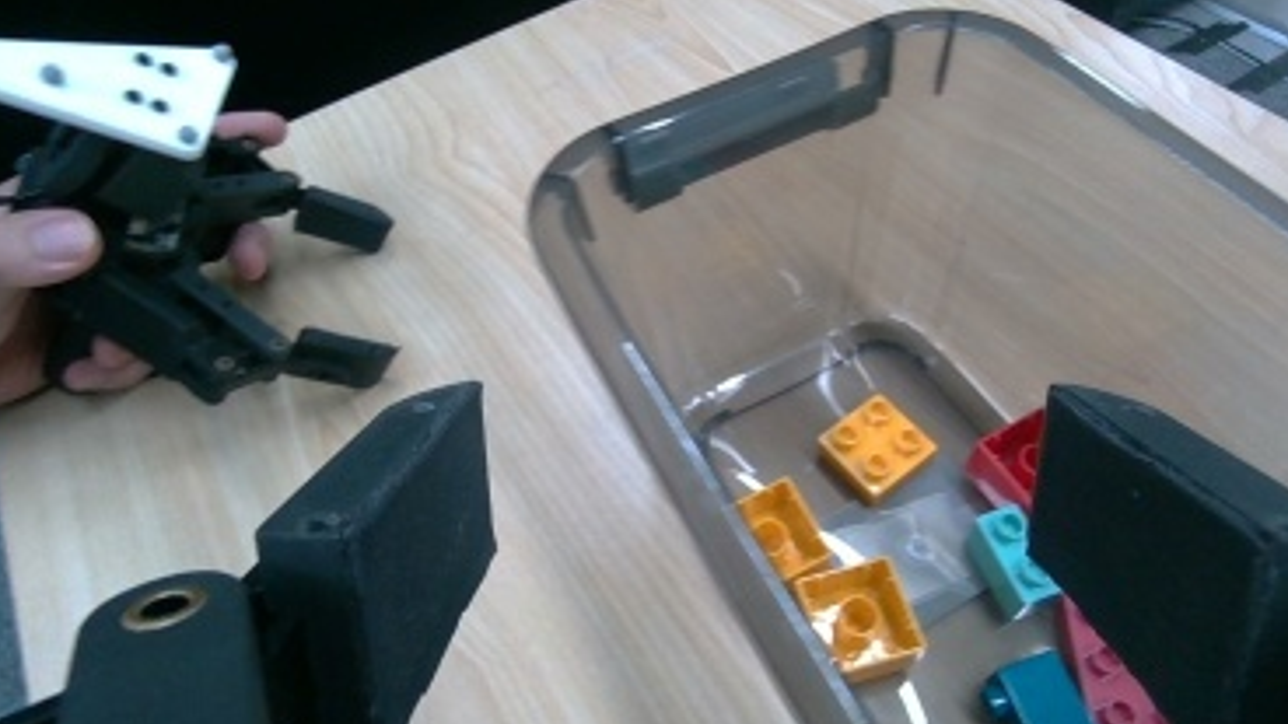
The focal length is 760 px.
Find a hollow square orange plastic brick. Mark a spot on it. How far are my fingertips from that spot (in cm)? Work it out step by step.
Where the fingertips would meet: at (757, 425), depth ~ 11.2 cm
Hollow square orange plastic brick: at (876, 445), depth ~ 28.3 cm
Forward = object depth - fingertip depth = 28.3 - 11.2 = 17.1 cm
Right of the fingertips ~ 5.8 cm
Down from the fingertips ~ 1.8 cm
Total distance = sqrt(forward**2 + right**2 + down**2) = sqrt(17.1**2 + 5.8**2 + 1.8**2) = 18.1 cm
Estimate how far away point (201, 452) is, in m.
0.318
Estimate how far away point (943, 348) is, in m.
0.318
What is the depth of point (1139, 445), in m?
0.080
